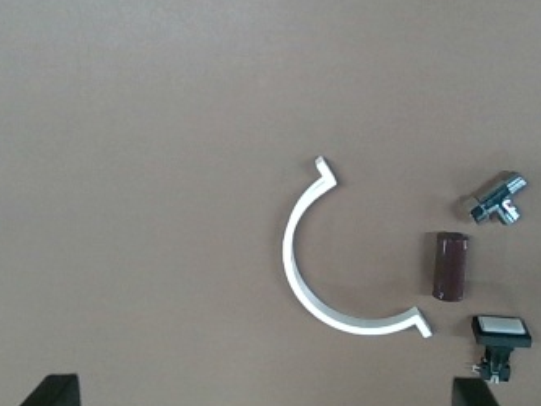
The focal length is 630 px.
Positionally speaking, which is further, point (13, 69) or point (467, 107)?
point (13, 69)

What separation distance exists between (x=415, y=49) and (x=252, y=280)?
0.275 m

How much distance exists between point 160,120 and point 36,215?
6.46 inches

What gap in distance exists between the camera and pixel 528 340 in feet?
1.908

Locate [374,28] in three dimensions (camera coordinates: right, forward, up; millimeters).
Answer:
(97, 574, 163)

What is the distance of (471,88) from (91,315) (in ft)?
1.461

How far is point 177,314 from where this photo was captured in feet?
2.157

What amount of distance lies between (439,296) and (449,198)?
0.306ft

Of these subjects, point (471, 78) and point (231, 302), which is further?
point (231, 302)

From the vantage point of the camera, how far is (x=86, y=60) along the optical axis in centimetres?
61.7

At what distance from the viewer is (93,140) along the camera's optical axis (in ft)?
2.074

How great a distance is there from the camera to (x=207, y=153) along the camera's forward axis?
0.620 meters

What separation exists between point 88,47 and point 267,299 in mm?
304

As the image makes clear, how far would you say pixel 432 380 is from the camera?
0.634 m

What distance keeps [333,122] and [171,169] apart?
0.547 ft

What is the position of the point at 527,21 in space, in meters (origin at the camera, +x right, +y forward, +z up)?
(0.235, 0.555, 0.166)

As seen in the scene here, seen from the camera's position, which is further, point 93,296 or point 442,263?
point 93,296

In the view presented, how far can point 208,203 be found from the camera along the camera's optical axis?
2.065 feet

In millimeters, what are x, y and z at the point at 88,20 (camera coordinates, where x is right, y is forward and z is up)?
(-175, 608, 177)

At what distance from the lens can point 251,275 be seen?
0.638 m

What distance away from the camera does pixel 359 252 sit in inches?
24.36
